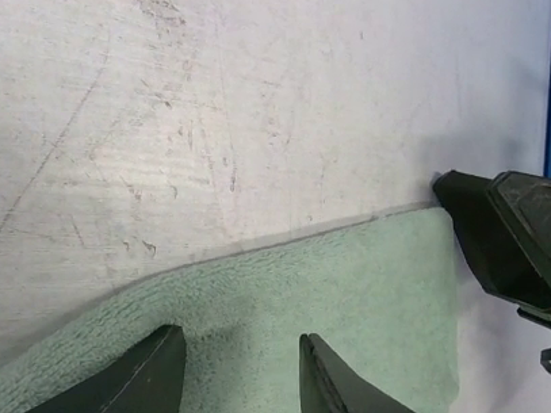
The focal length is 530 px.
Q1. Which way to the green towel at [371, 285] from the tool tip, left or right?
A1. Right

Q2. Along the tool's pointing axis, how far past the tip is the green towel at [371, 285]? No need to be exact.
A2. ~7 centimeters

